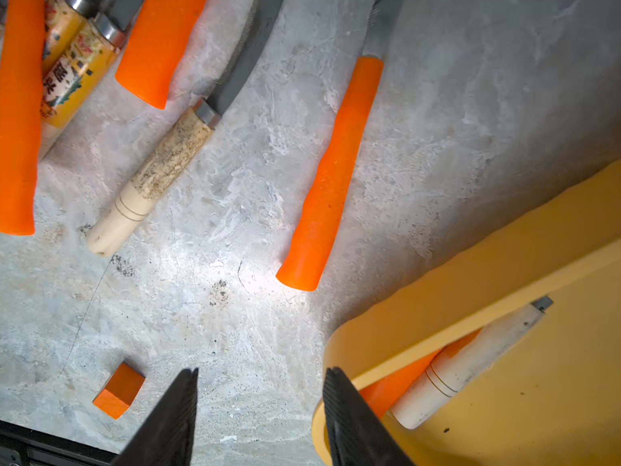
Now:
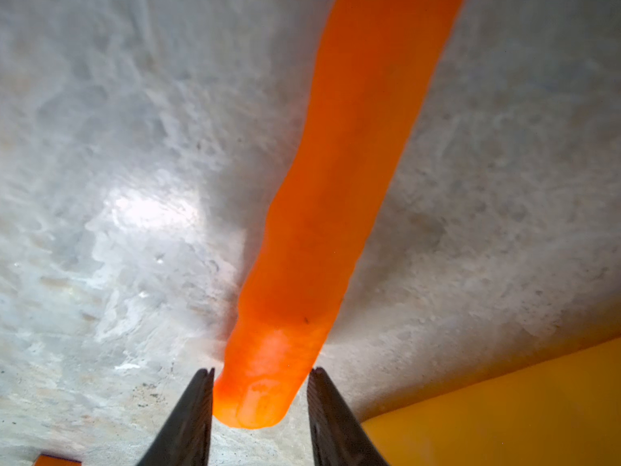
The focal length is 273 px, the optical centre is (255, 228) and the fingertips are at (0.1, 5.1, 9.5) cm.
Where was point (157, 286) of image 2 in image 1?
[248, 207]
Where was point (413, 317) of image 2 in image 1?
[360, 237]
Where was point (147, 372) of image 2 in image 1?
[225, 270]
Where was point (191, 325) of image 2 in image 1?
[257, 234]
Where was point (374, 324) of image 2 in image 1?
[342, 241]
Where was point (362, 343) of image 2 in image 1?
[338, 254]
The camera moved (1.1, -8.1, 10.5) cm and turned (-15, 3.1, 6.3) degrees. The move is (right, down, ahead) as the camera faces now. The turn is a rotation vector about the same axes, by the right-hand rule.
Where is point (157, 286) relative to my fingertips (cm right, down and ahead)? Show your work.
Same point in image 1: (248, 207)
Lens distortion: small
Corrected for the turn = (248, 207) rotated by (15, -3.1, -6.3) degrees = (226, 134)
Parallax in y = 134 - 286 = -152 px
Pixels from centre = 134 - 228 = -94 px
Depth = (focal length * move down - pixels from centre * move ahead) / parallax = (273 * (-8.1) - (-94) * 10.5) / (-152) = (-2211.3 - (-987)) / (-152) = -1224.3 / (-152) = 8.1 cm
Right of the camera = (x - centre x) * depth / focal length = (157 - 255) * 8.1 / 273 = -2.9 cm
Down from the camera = (y - centre y) * depth / focal length = (286 - 228) * 8.1 / 273 = 1.7 cm
Offset = (right, down, depth) - fingertips = (-2.9, 1.7, 8.1) - (0.1, 5.1, 9.5) = (-3.0, -3.4, -1.4) cm
Would the fingertips close on that exact spot? no
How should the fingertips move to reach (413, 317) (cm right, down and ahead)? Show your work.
Same point in image 1: (360, 237)
Lens distortion: small
Corrected for the turn = (360, 237) rotated by (15, -3.1, -6.3) degrees = (343, 154)
Parallax in y = 154 - 317 = -163 px
Pixels from centre = 154 - 228 = -74 px
Depth = (focal length * move down - pixels from centre * move ahead) / parallax = (273 * (-8.1) - (-74) * 10.5) / (-163) = (-2211.3 - (-777)) / (-163) = -1434.3 / (-163) = 8.8 cm
Right of the camera: about 5.1 cm
Down from the camera: about 2.7 cm
Offset = (right, down, depth) - fingertips = (5.1, 2.7, 8.8) - (0.1, 5.1, 9.5) = (5.0, -2.4, -0.7) cm
Would the fingertips close on that exact spot? no
